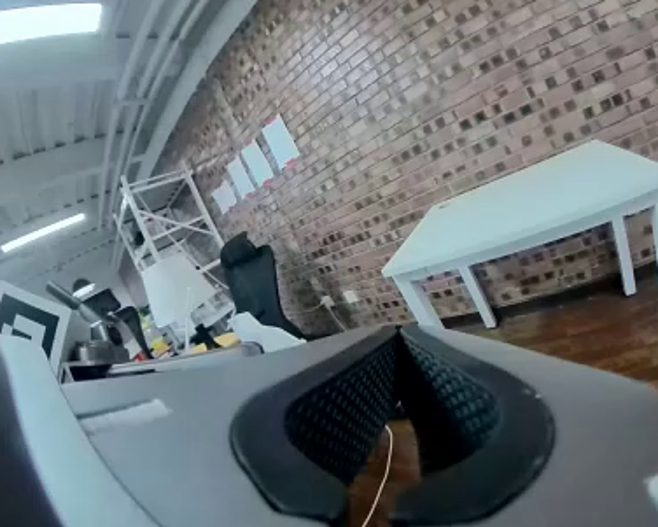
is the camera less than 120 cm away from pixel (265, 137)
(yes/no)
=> No
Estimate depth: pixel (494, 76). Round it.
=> Around 73 cm
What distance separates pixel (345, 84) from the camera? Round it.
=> Around 114 cm
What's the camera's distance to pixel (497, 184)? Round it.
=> Around 88 cm
